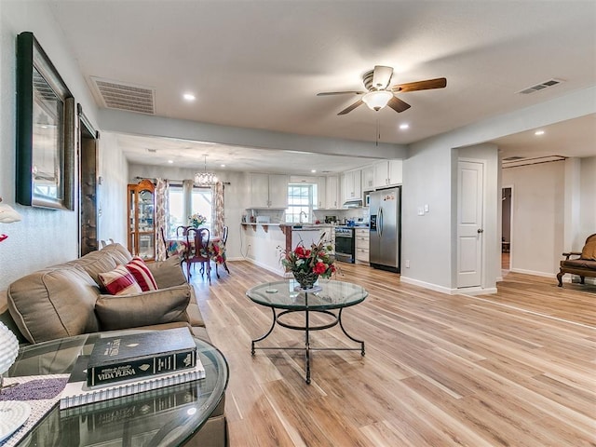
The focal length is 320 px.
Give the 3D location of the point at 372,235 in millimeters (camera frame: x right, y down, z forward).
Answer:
(1628, 256, 7004)

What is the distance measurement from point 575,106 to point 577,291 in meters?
3.12

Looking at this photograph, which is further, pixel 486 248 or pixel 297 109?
pixel 486 248

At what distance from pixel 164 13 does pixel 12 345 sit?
2.04 meters

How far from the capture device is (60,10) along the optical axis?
1.97 m

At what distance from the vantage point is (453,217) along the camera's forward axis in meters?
4.63

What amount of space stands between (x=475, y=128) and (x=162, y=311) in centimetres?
435

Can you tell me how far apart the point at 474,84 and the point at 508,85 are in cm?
34

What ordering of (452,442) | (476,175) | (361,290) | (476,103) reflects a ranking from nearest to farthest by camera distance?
(452,442) → (361,290) → (476,103) → (476,175)

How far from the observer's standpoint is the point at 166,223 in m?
7.64

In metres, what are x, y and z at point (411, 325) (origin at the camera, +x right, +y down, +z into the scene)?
(1.16, 1.05, 3.27)

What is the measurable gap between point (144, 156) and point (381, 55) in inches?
216

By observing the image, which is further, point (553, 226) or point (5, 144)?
point (553, 226)

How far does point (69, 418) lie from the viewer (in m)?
0.75

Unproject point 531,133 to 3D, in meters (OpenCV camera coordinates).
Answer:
(2.86, -1.10, 3.90)

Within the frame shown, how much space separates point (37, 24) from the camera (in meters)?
1.70

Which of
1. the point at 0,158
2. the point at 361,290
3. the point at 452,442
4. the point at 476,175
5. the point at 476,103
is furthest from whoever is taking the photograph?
the point at 476,175

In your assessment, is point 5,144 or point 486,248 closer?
point 5,144

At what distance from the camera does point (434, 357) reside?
8.27 ft

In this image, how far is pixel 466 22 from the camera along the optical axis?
2068mm

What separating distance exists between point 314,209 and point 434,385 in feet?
23.8

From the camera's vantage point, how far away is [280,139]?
4.59 meters

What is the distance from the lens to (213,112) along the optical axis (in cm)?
375
